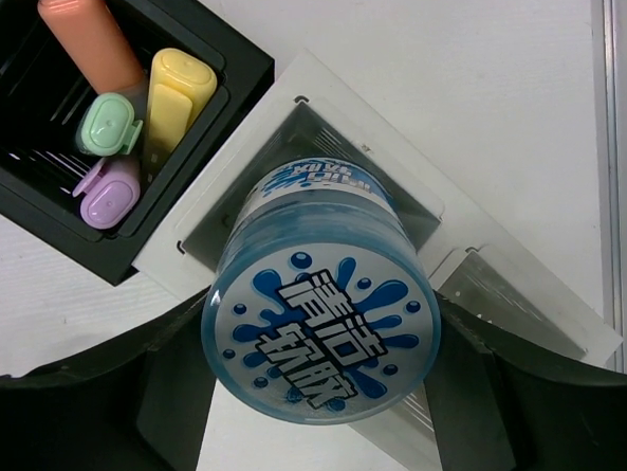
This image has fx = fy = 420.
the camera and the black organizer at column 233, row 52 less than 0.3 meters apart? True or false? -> True
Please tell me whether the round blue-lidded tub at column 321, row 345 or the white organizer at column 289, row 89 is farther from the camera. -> The white organizer
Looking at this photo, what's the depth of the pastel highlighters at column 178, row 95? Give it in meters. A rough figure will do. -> 0.15 meters
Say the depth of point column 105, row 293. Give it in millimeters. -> 285 millimeters
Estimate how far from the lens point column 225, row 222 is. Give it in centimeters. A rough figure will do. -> 18 centimeters
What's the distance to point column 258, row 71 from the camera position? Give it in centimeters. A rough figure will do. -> 16 centimeters
